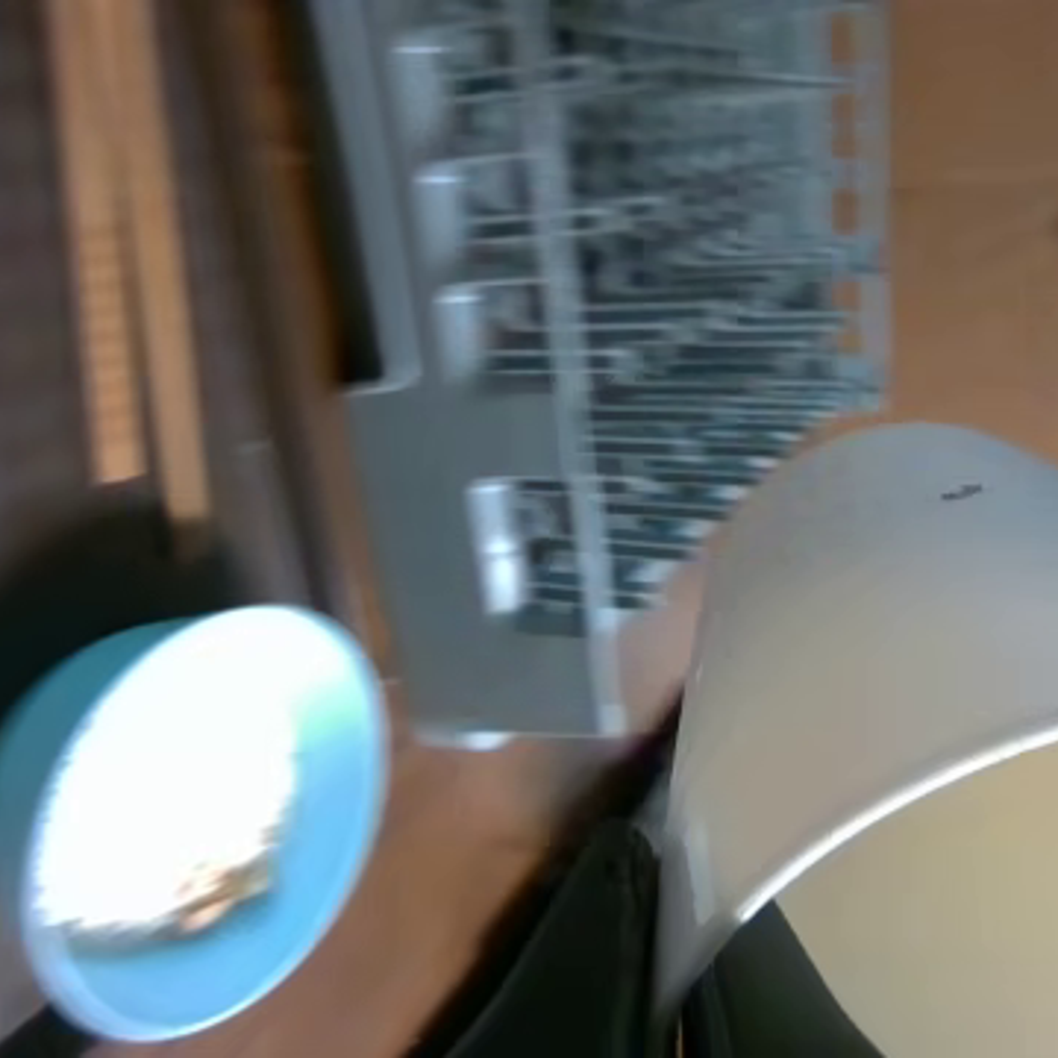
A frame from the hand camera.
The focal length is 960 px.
The picture puts the pale blue bowl located at (x=151, y=994) at a depth of 265 millimetres.
A grasp on the pale blue bowl located at (x=151, y=994) requires a jaw opening of about 118 millimetres.
